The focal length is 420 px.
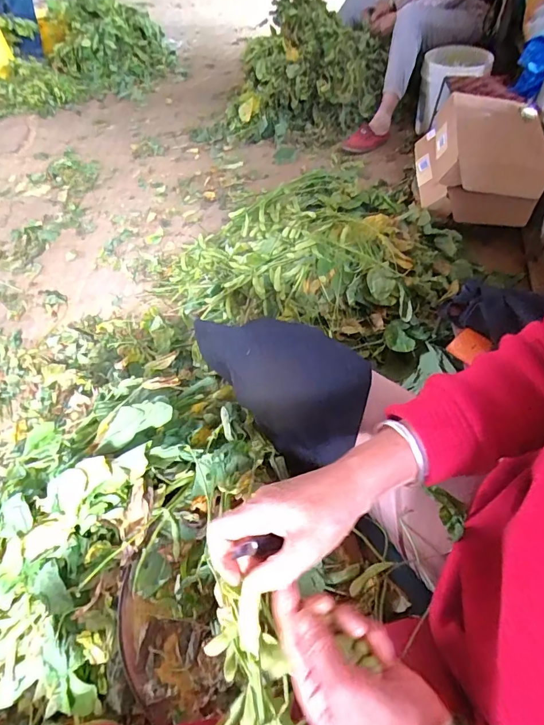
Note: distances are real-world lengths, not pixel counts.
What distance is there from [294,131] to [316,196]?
81.9 centimetres

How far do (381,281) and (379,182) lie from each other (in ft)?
2.333

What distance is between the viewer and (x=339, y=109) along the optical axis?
155.0 cm

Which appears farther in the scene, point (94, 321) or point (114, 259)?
point (114, 259)

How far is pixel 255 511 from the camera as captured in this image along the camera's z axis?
1.008 ft

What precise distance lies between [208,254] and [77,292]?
0.454m

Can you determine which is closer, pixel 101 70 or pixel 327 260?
pixel 327 260

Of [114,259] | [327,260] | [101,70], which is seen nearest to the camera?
[327,260]

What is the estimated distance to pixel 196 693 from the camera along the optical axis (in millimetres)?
421

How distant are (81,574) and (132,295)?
2.647 ft

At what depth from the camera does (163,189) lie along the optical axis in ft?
4.788

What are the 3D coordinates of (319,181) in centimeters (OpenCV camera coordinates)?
(11.3, -43.0, 97.4)

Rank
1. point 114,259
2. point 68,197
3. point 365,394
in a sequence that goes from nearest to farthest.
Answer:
1. point 365,394
2. point 114,259
3. point 68,197

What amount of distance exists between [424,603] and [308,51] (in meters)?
1.651

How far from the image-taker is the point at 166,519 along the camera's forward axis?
505 millimetres

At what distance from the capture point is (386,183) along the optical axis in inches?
55.49

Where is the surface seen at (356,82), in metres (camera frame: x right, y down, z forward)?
(0.310, -1.029, 1.498)

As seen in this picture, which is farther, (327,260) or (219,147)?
(219,147)

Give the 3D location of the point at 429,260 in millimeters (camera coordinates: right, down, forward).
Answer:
(358, -233, 937)

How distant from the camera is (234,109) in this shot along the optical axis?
1.548 m

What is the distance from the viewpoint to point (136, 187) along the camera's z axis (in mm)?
1503

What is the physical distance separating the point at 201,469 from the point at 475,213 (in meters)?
0.976

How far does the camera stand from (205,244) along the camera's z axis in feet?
3.351
